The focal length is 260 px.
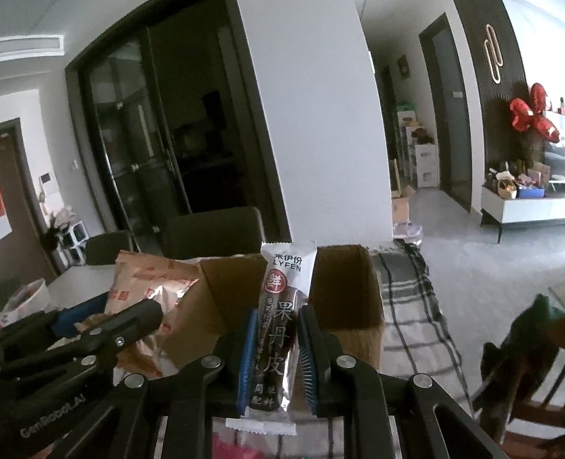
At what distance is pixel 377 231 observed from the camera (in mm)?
1396

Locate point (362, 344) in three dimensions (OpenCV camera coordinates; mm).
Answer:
(64, 91, 182)

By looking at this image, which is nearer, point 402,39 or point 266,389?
point 266,389

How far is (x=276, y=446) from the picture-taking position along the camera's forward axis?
0.214m

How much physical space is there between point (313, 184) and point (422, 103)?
2839mm

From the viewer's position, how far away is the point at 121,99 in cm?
141.9

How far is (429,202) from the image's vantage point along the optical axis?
8.595 feet

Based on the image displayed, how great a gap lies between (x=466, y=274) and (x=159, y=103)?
7.645ft

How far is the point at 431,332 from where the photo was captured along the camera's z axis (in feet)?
1.036

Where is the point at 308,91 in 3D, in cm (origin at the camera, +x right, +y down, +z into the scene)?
(13.0, -69.6, 115.2)

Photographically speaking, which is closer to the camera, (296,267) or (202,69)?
(296,267)

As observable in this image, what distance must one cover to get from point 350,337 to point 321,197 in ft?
4.024

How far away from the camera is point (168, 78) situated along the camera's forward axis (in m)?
1.357

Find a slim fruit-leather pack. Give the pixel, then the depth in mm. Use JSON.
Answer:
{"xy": [279, 327], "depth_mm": 106}

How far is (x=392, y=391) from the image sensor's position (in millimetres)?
62

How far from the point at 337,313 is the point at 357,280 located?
0.064m

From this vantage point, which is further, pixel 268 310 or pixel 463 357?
pixel 463 357

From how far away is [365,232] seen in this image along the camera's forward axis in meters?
1.409
